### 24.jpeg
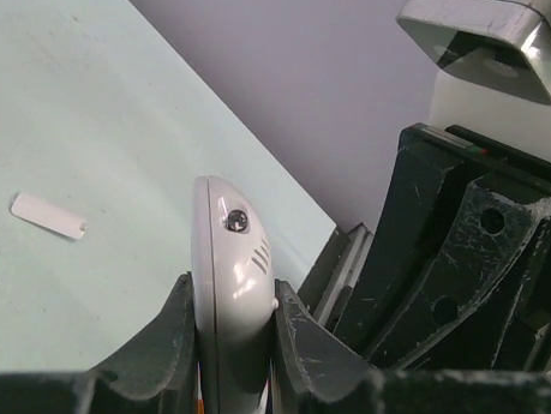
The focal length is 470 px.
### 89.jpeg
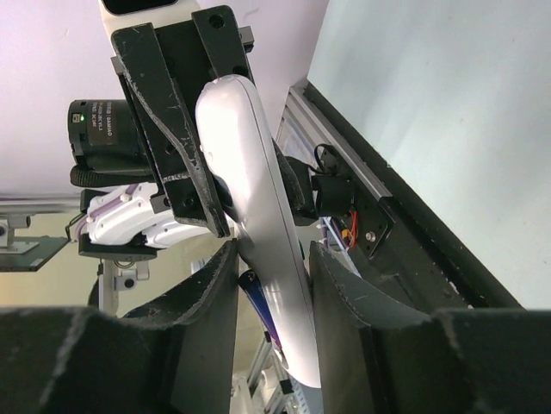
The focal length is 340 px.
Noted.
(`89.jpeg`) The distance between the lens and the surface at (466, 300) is 34 cm.
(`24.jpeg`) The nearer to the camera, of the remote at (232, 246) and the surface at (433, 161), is the remote at (232, 246).
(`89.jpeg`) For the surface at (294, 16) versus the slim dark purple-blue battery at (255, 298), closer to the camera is the slim dark purple-blue battery at (255, 298).
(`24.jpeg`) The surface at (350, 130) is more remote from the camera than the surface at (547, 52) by 67 cm.
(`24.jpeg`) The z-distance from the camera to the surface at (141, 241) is 45 cm.
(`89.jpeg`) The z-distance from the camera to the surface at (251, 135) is 11 cm.
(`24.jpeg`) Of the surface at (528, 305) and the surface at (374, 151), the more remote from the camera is the surface at (374, 151).
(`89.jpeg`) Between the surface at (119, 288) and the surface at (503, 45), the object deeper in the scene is the surface at (119, 288).
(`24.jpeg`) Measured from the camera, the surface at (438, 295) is 16 cm away.
